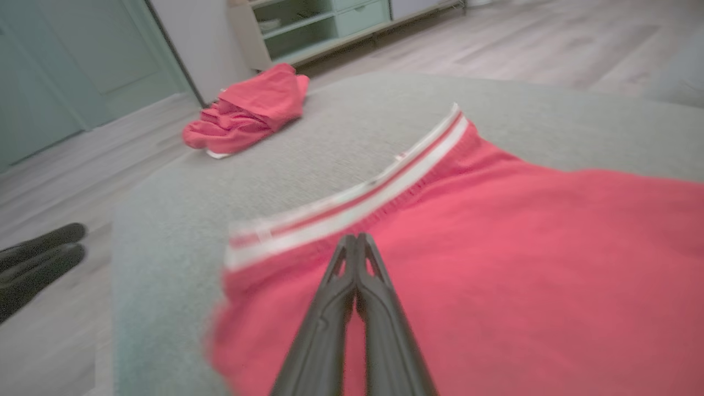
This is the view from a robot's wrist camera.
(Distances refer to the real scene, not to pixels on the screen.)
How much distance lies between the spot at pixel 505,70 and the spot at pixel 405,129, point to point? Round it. Approximately 140 cm.
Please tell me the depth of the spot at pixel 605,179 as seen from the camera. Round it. The camera is 12 cm from the spot at pixel 605,179.
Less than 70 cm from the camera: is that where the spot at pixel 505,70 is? No
